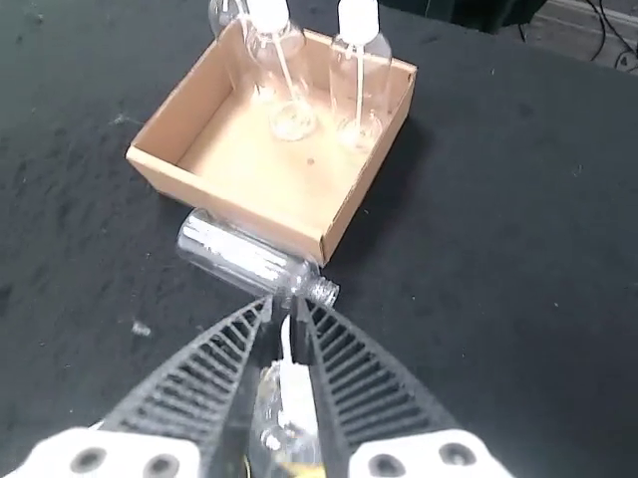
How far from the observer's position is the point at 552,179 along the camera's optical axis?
31.8cm

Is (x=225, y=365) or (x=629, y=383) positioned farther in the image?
(x=629, y=383)

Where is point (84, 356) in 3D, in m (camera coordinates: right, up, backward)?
(-0.151, -0.081, -0.300)

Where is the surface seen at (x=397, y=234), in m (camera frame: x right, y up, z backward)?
(0.059, -0.001, -0.315)

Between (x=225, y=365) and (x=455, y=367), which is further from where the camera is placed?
(x=455, y=367)

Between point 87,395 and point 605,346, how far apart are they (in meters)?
0.326

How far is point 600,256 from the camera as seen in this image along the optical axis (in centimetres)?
29.7

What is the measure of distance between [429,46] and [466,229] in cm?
15.9

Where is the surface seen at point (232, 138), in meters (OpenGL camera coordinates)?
(-0.060, 0.070, -0.336)

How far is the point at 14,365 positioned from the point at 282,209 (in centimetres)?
20.7

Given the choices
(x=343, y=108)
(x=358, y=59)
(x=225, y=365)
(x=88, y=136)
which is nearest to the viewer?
(x=225, y=365)

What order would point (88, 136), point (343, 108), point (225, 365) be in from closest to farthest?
1. point (225, 365)
2. point (343, 108)
3. point (88, 136)

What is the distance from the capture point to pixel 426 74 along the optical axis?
358 mm

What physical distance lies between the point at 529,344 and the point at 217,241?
204 mm

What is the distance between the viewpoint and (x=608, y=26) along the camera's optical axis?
1.050m

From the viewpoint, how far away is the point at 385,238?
31.4 cm

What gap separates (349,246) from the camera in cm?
31.4

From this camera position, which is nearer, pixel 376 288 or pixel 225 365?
pixel 225 365

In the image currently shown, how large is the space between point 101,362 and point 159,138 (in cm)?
15.3

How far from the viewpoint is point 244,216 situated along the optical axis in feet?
0.878

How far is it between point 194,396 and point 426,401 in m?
0.046

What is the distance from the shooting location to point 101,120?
36.2 centimetres

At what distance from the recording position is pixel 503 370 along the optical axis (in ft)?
0.910
